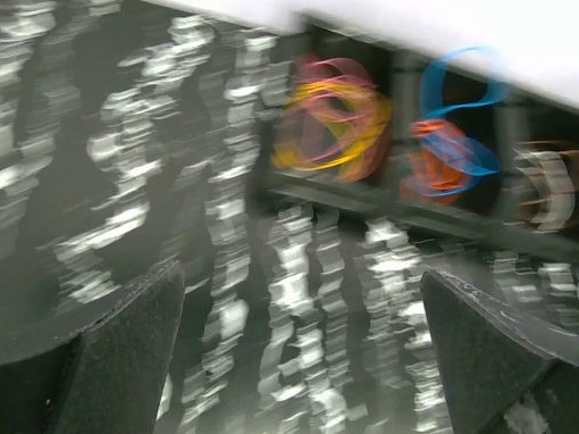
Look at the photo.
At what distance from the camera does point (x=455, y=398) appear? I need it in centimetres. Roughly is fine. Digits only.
12
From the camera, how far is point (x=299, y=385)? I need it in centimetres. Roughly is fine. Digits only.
37
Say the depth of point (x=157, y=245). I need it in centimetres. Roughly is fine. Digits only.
39
